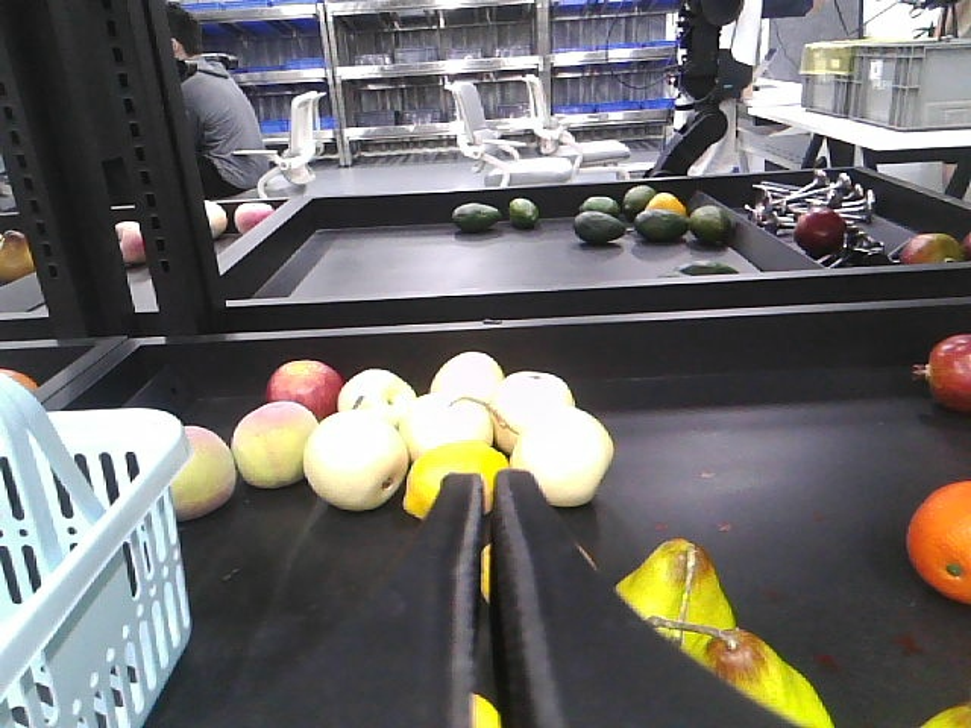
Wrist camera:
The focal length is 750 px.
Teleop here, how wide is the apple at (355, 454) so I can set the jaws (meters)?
0.085 m
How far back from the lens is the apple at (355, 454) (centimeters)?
About 60.6 cm.
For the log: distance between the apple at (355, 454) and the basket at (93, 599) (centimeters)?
It comes to 25.5 cm.
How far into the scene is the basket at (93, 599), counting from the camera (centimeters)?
About 36.8 cm from the camera.
